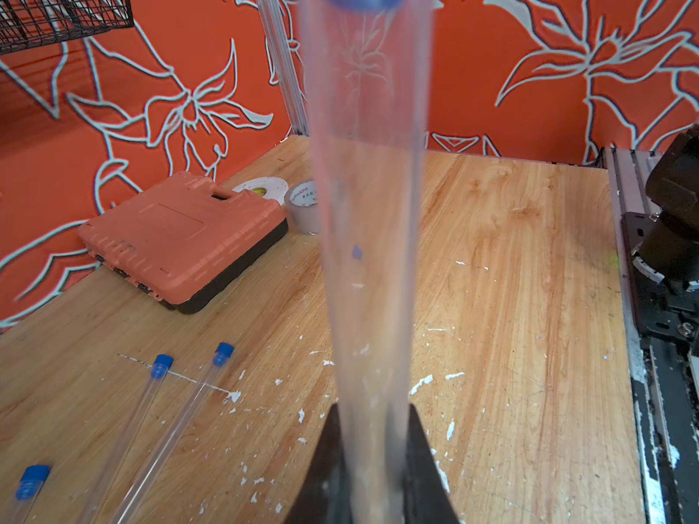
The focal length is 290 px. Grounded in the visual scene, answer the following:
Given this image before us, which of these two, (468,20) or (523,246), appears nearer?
(523,246)

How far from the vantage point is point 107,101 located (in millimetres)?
508

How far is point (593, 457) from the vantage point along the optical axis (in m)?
0.218

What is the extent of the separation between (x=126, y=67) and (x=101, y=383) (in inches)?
18.17

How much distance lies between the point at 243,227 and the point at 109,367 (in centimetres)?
21.1

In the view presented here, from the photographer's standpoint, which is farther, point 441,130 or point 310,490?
point 441,130

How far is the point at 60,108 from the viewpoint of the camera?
1.532 ft

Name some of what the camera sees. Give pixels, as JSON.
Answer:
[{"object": "held tube", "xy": [368, 227]}]

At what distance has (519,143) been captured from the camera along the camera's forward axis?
593mm

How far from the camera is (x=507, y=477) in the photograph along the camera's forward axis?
8.77 inches

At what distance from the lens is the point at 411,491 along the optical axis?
2.63 inches

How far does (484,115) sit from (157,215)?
63.7 cm

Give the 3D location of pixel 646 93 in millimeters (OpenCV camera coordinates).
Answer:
(506, -269, 439)

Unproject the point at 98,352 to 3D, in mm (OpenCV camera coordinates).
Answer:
(-299, 101, 393)

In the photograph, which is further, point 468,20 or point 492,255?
point 468,20

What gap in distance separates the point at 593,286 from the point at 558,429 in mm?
174

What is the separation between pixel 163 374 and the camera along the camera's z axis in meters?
0.348

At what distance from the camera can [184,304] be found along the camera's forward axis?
1.282 feet
